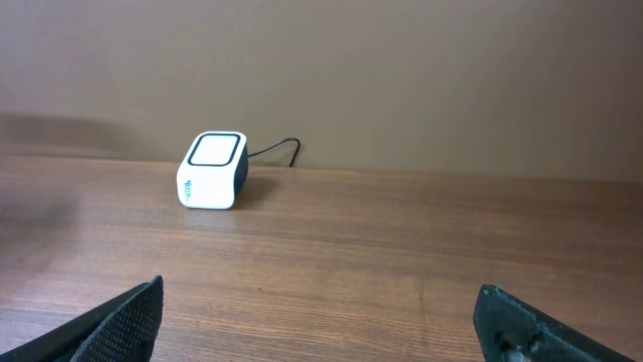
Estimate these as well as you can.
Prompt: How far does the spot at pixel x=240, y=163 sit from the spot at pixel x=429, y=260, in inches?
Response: About 12.2 inches apart.

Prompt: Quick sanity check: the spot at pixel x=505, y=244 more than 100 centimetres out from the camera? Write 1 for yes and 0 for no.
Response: 0

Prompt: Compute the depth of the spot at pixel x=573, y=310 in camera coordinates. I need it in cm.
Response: The depth is 32.3 centimetres.

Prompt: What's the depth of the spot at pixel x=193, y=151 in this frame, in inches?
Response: About 20.4 inches from the camera.

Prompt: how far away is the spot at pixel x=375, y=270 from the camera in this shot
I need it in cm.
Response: It's about 37.5 centimetres away.

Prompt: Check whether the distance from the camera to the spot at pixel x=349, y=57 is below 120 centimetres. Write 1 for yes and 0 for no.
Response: 1

